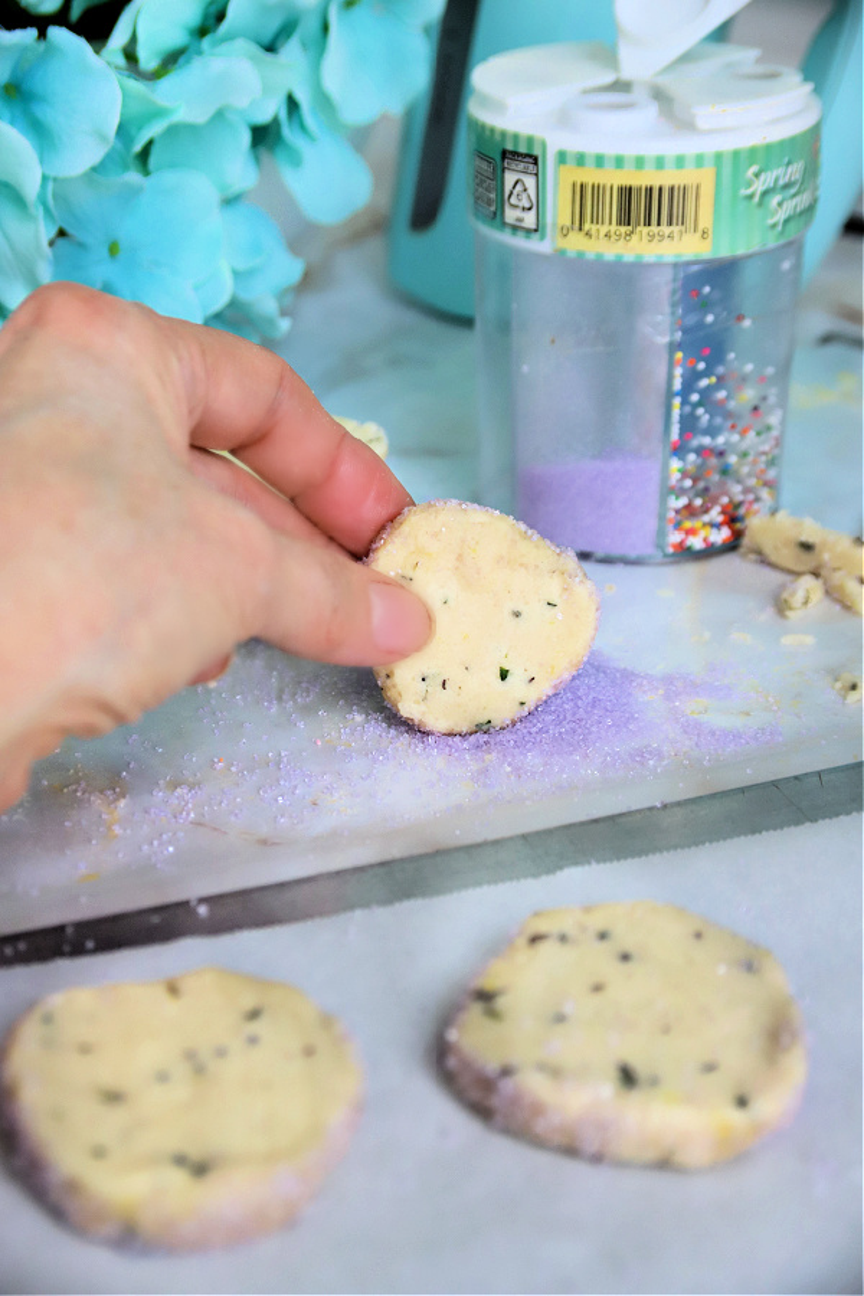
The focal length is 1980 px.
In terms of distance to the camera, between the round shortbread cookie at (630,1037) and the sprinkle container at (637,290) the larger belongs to the sprinkle container.
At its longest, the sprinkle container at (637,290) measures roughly 8.9 cm.
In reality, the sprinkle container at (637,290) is 5.9 cm wide.
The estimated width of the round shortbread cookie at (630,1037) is 5.0 cm.
